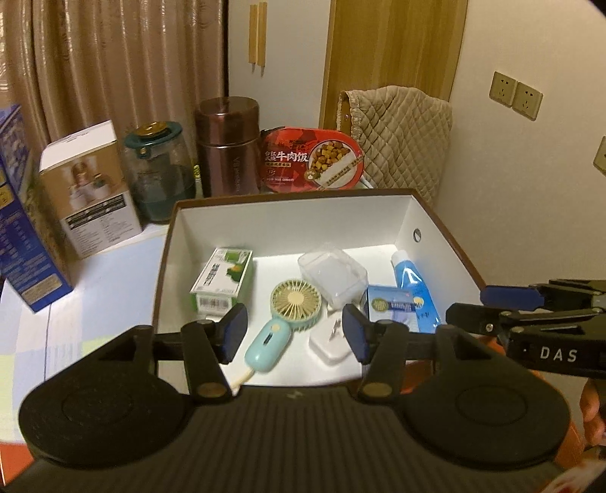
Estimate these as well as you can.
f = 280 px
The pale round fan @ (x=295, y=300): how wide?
That'd be about 6.6 centimetres.
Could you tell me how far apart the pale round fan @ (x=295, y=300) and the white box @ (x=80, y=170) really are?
Around 35.9 centimetres, point to point.
